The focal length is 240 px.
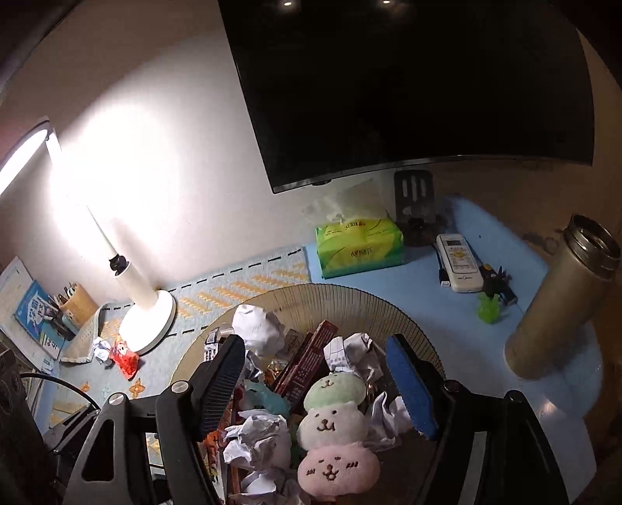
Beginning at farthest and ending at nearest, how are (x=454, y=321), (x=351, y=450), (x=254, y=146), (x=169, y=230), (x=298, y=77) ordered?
(x=169, y=230), (x=254, y=146), (x=454, y=321), (x=298, y=77), (x=351, y=450)

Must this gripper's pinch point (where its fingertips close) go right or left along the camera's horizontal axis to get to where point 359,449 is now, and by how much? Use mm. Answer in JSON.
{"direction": "right", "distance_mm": 29}

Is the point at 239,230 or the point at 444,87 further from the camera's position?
the point at 239,230

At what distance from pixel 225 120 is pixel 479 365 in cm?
49.3

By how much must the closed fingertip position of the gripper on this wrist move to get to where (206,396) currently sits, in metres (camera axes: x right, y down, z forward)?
(-0.040, 0.008, -0.057)

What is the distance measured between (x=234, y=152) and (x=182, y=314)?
301 mm

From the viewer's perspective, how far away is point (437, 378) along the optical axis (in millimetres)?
76

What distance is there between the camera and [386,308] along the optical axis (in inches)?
9.26

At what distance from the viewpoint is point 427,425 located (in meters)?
0.062

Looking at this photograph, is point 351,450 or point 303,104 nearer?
point 351,450

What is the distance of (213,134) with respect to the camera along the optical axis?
317 mm

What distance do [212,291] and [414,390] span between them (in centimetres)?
41.6

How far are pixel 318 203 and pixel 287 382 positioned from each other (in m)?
0.274

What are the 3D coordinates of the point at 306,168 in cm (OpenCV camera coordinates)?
(-0.8, -13.1, 28.0)

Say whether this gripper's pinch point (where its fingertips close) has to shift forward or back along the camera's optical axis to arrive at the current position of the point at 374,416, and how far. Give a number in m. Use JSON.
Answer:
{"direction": "forward", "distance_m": 0.026}

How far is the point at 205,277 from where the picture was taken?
46.4 cm

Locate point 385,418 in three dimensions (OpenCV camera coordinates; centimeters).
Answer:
(5.5, 11.1, 15.3)

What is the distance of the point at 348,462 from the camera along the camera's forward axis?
11.3 centimetres

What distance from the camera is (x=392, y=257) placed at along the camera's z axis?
362 millimetres

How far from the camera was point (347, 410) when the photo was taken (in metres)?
0.153

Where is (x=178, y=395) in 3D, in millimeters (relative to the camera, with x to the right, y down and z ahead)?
(-47, 43, 66)

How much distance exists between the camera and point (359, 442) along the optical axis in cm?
13.1

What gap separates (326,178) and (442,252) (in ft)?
0.737

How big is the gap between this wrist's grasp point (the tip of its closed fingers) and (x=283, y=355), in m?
0.123

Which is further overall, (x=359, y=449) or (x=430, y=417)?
(x=359, y=449)

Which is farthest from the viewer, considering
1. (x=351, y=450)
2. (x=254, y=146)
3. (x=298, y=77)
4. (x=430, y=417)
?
(x=254, y=146)

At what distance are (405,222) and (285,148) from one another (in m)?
0.243
